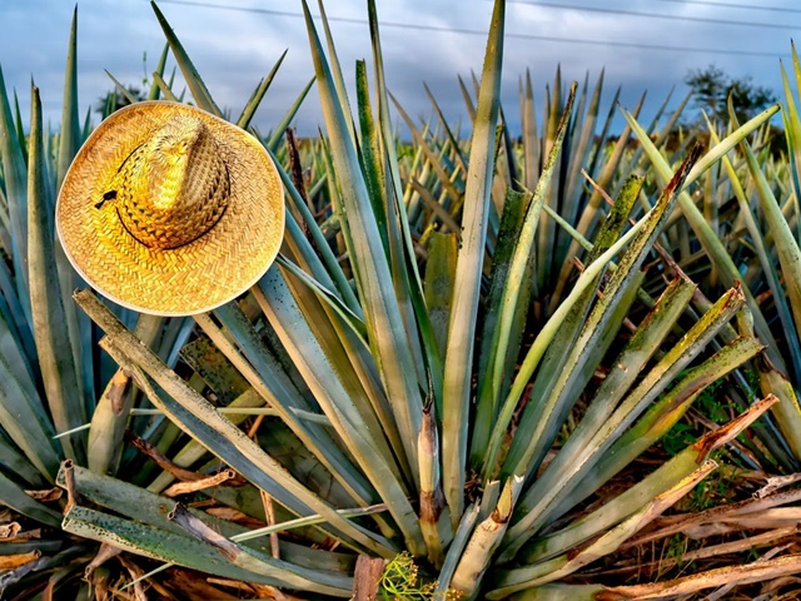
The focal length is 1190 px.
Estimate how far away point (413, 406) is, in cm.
189.5
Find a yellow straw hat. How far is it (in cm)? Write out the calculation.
Position in the image: (172, 209)
Edge pixels: (59, 197), (282, 222)
Span in the image = √((282 - 59)² + (222 - 197)²) = 224 px
True span ≈ 35.9 cm
Depth = focal length × true span / span in the image = 1190 × 35.9 / 224 = 190.7 cm
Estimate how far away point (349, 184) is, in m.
1.794
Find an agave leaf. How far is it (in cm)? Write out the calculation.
Position in the image: (403, 233)
Edge pixels: (369, 0), (433, 395)
Span in the image = √((433 - 369)² + (395 - 0)²) = 400 px
True span ≈ 66.0 cm
Depth = focal length × true span / span in the image = 1190 × 66.0 / 400 = 196.3 cm
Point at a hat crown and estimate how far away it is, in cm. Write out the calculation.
Position in the image: (172, 185)
Edge pixels: (143, 243), (203, 123)
Span in the image = √((203 - 143)² + (243 - 123)²) = 134 px
True span ≈ 20.9 cm
Depth = focal length × true span / span in the image = 1190 × 20.9 / 134 = 185.6 cm
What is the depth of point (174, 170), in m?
1.820
